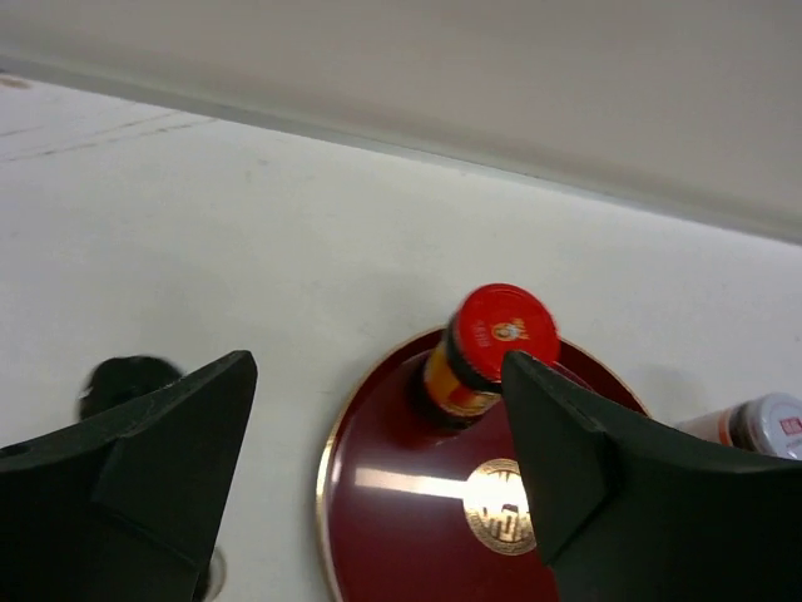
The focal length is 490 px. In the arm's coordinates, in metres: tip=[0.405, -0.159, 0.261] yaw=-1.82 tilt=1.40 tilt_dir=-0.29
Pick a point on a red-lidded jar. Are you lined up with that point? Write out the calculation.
Red-lidded jar: pixel (499, 319)
Where the gripper would land if it went straight down: (304, 490)
Gap right in the image ≈ 0.098 m
Gap up in the image ≈ 0.082 m
Image right, in the arm's axes = (cos(yaw), sin(yaw)) = (cos(-1.82), sin(-1.82)) = (-0.247, -0.969)
Image up, in the arm's axes = (-sin(yaw), cos(yaw)) = (0.969, -0.247)
Move = gap right * image right + gap up * image up = 0.098 * (-0.247, -0.969) + 0.082 * (0.969, -0.247) = (0.055, -0.115) m
New position = tip + move = (0.405, -0.159) + (0.055, -0.115) = (0.460, -0.274) m
Distance to move = sqrt(0.055^2 + (-0.115)^2) = 0.127 m
Lined up (within 0.02 m)? 0.127 >= 0.02, so no
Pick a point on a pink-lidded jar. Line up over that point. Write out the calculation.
Pink-lidded jar: pixel (765, 425)
Where the gripper would land if it went straight down: (304, 490)
Gap right in the image ≈ 0.327 m
Gap up in the image ≈ 0.041 m
Image right, in the arm's axes = (cos(yaw), sin(yaw)) = (cos(-1.82), sin(-1.82)) = (-0.247, -0.969)
Image up, in the arm's axes = (-sin(yaw), cos(yaw)) = (0.969, -0.247)
Move = gap right * image right + gap up * image up = 0.327 * (-0.247, -0.969) + 0.041 * (0.969, -0.247) = (-0.041, -0.327) m
New position = tip + move = (0.405, -0.159) + (-0.041, -0.327) = (0.364, -0.486) m
Distance to move = sqrt((-0.041)^2 + (-0.327)^2) = 0.330 m
Lined up to begin with (within 0.02 m)? 0.330 >= 0.02, so no
